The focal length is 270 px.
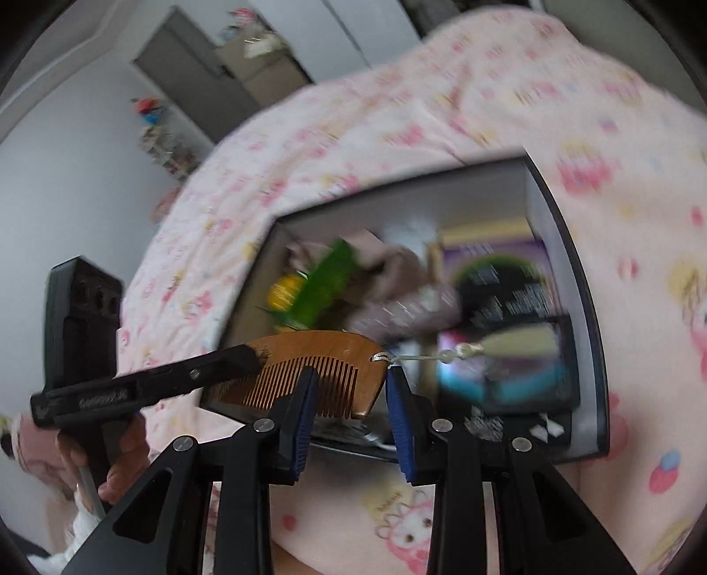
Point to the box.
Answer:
(592, 354)

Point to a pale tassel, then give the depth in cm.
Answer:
(508, 350), 16.2 cm

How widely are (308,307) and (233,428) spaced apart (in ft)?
0.62

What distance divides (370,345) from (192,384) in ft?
0.31

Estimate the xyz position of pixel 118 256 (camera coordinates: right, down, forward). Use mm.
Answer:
(-1897, -371, 1618)

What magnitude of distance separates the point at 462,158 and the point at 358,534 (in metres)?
0.44

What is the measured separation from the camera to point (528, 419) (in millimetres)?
137

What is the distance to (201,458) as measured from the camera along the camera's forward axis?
0.200 ft

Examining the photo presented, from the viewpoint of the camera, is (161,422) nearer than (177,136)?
Yes

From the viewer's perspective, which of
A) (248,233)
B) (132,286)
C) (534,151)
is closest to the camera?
(534,151)

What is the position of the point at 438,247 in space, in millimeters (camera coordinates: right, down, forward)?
(92, -56, 271)

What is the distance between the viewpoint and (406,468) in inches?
2.65

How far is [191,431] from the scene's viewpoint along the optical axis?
314 millimetres

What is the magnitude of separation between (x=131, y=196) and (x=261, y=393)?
102.36 inches

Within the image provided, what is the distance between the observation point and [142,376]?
95 mm

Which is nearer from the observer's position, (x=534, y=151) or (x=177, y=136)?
(x=534, y=151)

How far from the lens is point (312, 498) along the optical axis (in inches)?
7.86

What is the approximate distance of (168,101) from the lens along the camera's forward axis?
1.73 meters

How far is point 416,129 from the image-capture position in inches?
16.38
